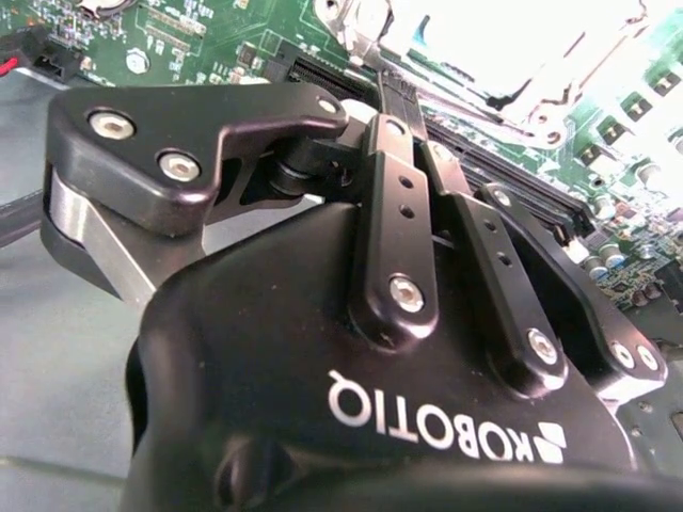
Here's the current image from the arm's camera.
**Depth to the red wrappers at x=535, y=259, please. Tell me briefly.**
I can't see the red wrappers here.

**Distance of the surface at x=340, y=438 from camera < 3.2cm? Yes or no?**
no

**Give a pixel on the motherboard, and its distance along the optical axis in cm.**
x=202, y=43, 13.8cm

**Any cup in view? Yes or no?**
no

